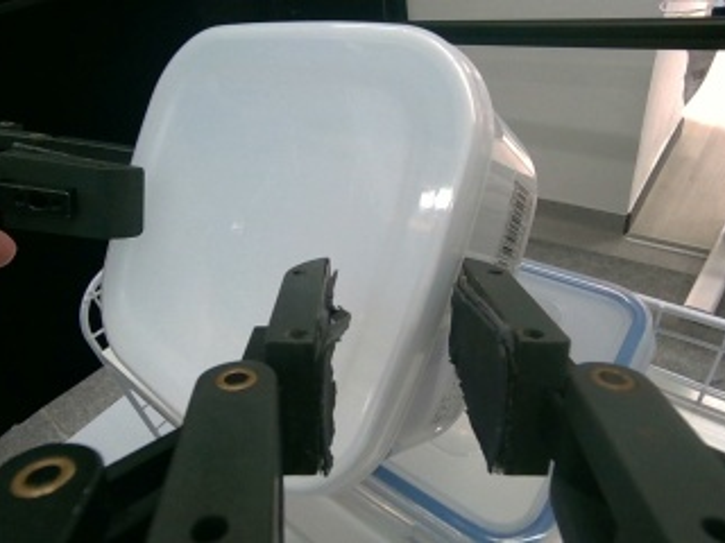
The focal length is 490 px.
- the tub at column 302, row 193 depth from viewpoint: 14 cm
- greater camera distance (the spot at pixel column 50, row 93, the spot at pixel column 30, row 392): the spot at pixel column 30, row 392
- farther-by the spot at pixel column 603, row 145 vs the spot at pixel column 363, row 390: 139 cm
